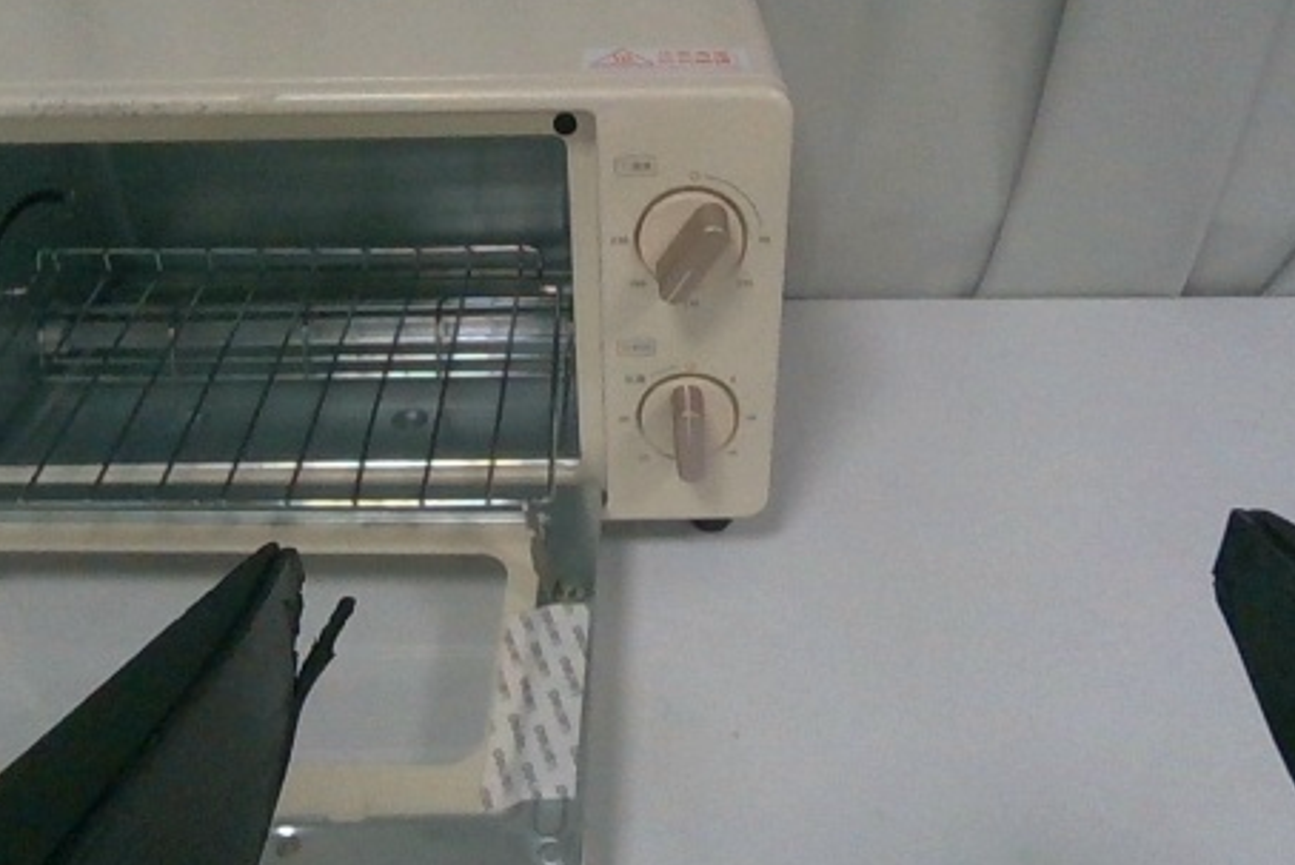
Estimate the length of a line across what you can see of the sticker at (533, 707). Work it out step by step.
Actual size ≈ 2.7 cm
Endpoints: (498, 704), (580, 711)
Size in pixels = sqrt((580 - 498)^2 + (711 - 704)^2) = 82 px
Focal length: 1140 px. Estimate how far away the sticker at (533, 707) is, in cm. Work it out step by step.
Distance from the camera = focal length * actual size / size in pixels = 1140 * 2.7 / 82 = 37.5 cm
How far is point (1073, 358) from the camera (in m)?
0.581
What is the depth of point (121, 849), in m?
0.071
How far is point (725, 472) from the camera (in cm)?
41.3
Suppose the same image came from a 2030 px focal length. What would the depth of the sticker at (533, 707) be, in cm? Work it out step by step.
Distance from the camera = focal length * actual size / size in pixels = 2030 * 2.7 / 82 = 66.8 cm
